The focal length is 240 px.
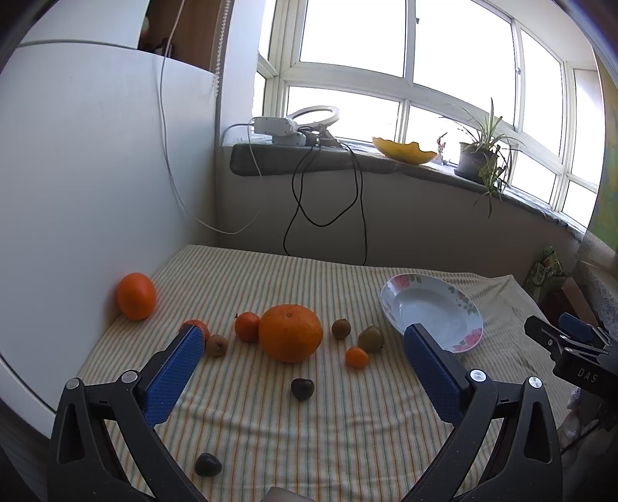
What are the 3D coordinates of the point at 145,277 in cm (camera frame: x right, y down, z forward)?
(-23.4, 3.0, 29.0)

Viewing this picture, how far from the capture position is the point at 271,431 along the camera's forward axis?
178 millimetres

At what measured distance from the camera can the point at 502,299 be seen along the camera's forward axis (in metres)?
0.376

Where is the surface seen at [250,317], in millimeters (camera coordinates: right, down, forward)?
(-66, 75, 279)

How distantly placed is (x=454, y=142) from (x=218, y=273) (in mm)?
1446

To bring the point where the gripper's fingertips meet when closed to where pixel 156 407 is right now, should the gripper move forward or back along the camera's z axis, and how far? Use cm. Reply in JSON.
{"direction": "back", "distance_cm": 7.5}

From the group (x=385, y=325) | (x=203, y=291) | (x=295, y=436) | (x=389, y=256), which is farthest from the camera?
(x=389, y=256)

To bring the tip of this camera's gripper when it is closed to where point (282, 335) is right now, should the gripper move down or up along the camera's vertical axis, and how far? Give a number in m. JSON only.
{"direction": "down", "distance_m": 0.048}

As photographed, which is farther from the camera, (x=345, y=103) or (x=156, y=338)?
(x=345, y=103)

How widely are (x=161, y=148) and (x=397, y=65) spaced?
1313 millimetres

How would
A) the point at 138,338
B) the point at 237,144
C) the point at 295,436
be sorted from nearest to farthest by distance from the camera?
the point at 295,436 → the point at 138,338 → the point at 237,144

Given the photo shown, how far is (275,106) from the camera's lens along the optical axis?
108.8 centimetres

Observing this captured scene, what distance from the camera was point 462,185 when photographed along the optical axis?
1.750ft

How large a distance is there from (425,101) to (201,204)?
4.233 feet

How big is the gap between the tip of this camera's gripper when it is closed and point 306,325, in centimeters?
12.4

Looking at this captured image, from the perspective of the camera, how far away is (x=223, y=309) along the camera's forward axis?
1.059 feet

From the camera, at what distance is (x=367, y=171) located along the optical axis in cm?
54.6

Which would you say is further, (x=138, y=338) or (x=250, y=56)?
(x=250, y=56)

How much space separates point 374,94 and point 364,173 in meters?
0.871

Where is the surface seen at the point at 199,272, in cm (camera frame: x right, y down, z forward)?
(-18.6, 2.8, 38.8)

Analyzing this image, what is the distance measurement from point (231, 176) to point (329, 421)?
57.7 cm

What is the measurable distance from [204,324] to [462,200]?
2.248ft

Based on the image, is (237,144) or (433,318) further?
(237,144)

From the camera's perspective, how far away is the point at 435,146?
43.10 inches

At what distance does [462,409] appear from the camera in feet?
0.167

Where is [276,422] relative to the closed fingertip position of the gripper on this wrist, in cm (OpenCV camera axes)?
(-2.7, 12.7, 5.8)

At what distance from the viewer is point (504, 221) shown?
0.562 meters
